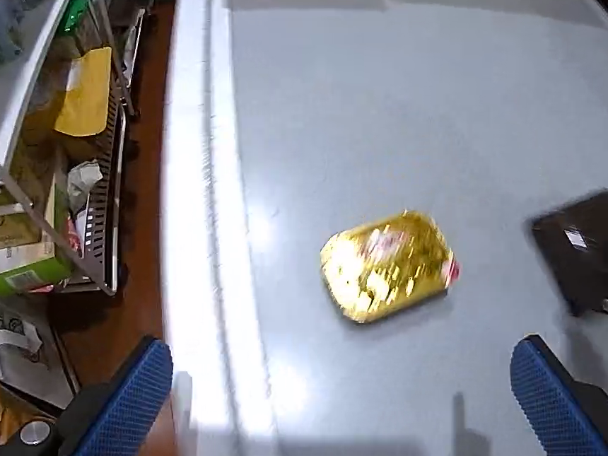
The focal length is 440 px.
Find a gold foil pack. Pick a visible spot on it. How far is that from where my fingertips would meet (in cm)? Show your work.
Where the fingertips would meet: at (337, 341), depth ≈ 13.1 cm
Gold foil pack: at (387, 264), depth ≈ 16.5 cm
Forward = object depth − fingertip depth = 16.5 − 13.1 = 3.4 cm
Right of the fingertips ≈ 1.9 cm
Down from the fingertips ≈ -2.1 cm
Total distance = √(forward² + right² + down²) = √(3.4² + 1.9² + (-2.1)²) = 4.4 cm
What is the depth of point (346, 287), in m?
0.16
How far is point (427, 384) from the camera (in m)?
0.16
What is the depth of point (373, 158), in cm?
20.8
